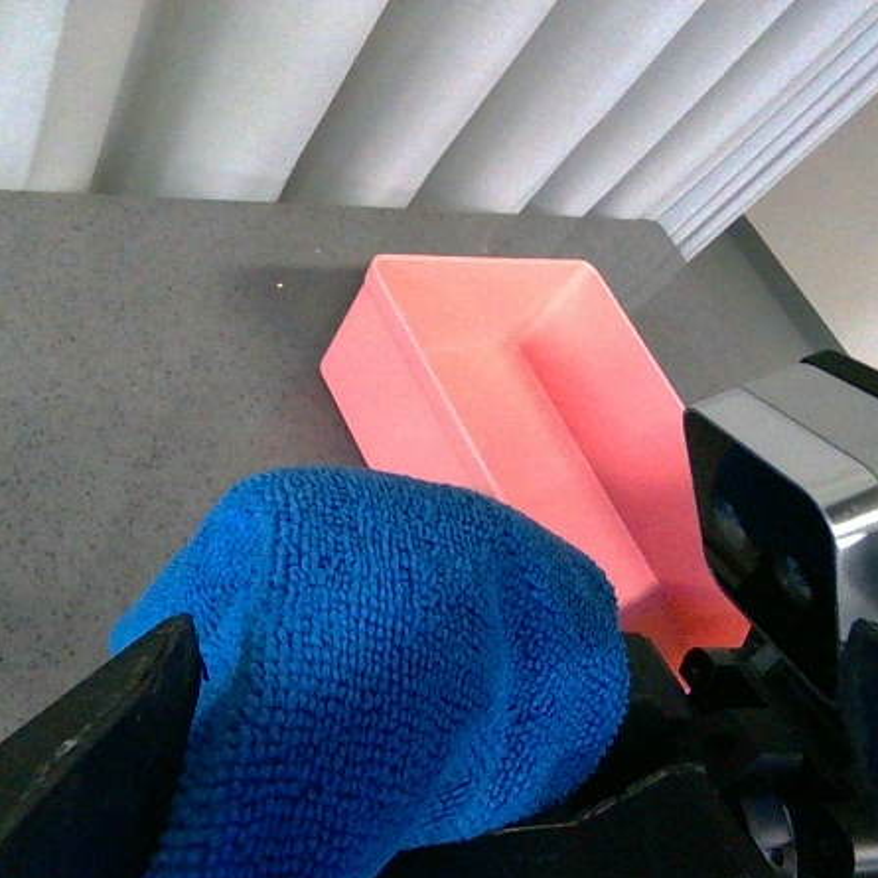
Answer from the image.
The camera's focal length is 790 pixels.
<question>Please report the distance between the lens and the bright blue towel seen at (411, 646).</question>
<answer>I'd say 10.5 centimeters.</answer>
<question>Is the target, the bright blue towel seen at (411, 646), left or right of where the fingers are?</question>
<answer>My answer: left.</answer>
